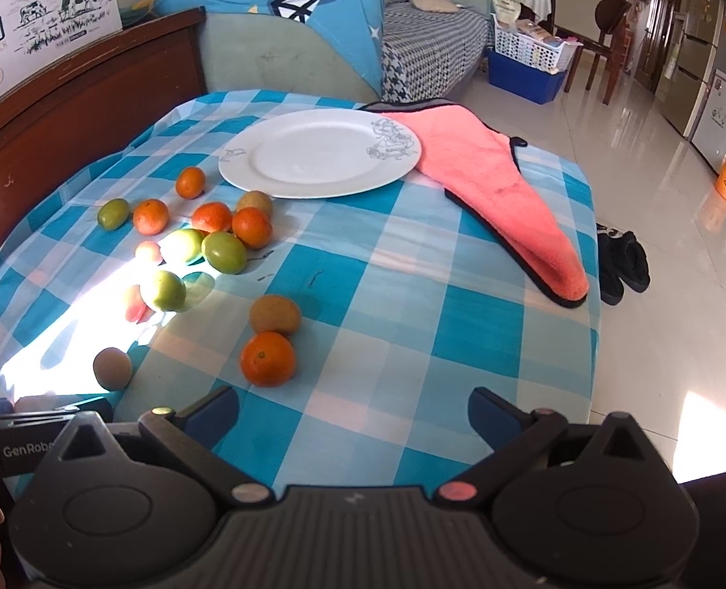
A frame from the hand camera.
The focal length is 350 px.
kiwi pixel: (276, 314)
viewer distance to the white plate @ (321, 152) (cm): 32.5
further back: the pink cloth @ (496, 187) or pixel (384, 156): pixel (384, 156)
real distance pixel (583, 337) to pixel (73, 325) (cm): 36.3
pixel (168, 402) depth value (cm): 16.8
